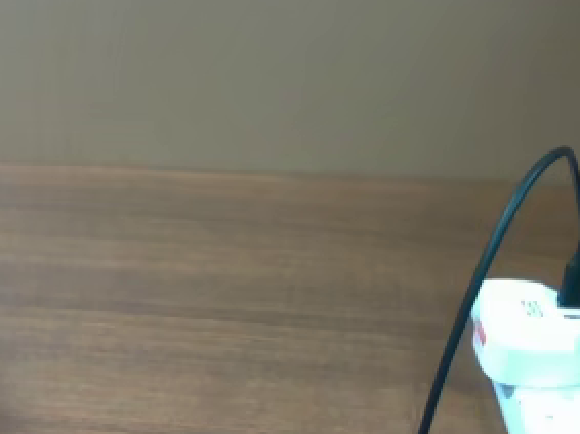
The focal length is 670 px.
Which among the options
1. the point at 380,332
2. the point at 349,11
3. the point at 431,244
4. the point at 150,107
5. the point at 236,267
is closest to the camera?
the point at 380,332

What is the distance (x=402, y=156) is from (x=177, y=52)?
230 millimetres

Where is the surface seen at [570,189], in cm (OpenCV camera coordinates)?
(26.3, -2.6, 62.8)

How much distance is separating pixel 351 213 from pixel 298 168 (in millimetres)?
92

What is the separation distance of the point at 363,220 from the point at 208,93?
0.184 metres

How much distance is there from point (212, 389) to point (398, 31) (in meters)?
0.355

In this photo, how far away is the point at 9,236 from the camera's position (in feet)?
1.686

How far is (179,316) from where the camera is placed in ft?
1.419

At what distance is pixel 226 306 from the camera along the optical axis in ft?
1.457

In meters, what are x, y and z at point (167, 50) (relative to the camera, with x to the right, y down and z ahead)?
(-0.110, -0.149, 0.585)

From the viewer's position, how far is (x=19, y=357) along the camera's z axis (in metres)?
0.390

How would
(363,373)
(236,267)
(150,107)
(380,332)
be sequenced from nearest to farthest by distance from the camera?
(363,373) → (380,332) → (236,267) → (150,107)

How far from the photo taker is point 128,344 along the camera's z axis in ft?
1.323

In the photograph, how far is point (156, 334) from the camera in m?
0.414

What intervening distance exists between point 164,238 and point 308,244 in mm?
112

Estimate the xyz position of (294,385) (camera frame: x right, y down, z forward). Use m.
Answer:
(0.002, 0.095, 0.378)

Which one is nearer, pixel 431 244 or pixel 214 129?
pixel 431 244

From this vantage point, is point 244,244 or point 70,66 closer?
point 244,244

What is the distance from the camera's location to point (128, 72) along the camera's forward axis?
59.5 centimetres

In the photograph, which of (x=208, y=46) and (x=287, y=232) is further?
(x=208, y=46)

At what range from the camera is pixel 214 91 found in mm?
603

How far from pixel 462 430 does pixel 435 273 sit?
156 millimetres

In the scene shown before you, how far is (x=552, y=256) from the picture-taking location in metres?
0.516
